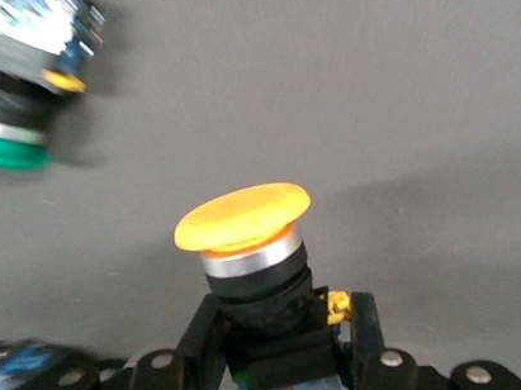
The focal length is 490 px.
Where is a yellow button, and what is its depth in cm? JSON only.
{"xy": [237, 222], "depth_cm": 13.4}
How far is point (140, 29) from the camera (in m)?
0.215
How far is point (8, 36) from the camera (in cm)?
18.6
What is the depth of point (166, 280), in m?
0.233
